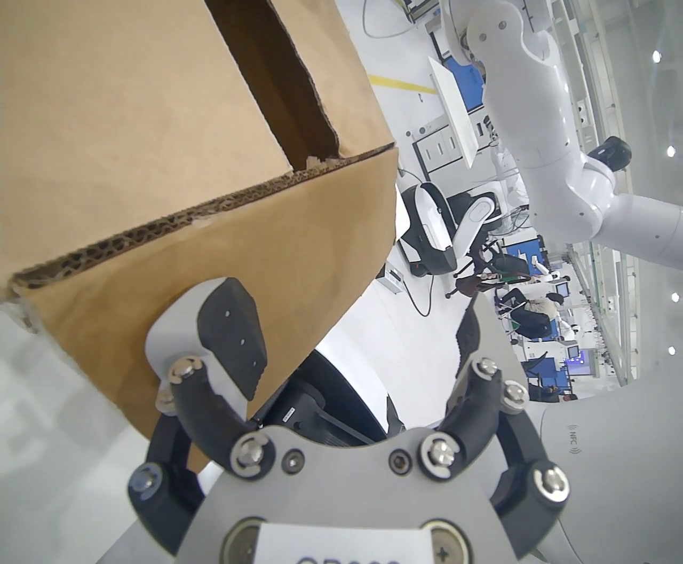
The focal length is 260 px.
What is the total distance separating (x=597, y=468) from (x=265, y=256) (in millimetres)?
410

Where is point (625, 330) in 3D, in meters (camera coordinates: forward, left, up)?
(4.720, -5.598, -0.985)

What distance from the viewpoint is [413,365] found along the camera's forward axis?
180.3 centimetres

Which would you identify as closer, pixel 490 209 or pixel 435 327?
pixel 490 209

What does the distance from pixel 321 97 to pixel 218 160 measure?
0.111 meters

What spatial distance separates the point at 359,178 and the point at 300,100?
0.070 meters

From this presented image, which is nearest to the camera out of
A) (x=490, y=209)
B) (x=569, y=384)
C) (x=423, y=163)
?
(x=490, y=209)

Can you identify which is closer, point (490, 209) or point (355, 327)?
point (355, 327)

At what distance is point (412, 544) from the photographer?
4.3 centimetres

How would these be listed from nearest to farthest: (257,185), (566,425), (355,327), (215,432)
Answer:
(215,432), (257,185), (566,425), (355,327)

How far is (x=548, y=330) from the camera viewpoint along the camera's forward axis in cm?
392.4

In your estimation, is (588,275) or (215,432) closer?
(215,432)

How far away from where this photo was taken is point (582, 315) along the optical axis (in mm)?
5049

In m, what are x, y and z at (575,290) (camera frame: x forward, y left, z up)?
(5.211, -4.849, -0.185)

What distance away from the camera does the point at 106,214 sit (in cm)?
7.5

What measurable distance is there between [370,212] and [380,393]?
78.0 centimetres

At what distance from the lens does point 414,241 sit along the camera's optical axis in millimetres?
1906

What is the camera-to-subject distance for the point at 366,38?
2.414 m

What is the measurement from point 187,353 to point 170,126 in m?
0.084

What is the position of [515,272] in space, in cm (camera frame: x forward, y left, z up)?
(267.6, -178.2, 10.1)

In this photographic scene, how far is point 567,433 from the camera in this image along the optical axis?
30.6cm

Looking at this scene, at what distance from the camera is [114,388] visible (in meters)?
0.081

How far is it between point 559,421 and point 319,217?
422 millimetres
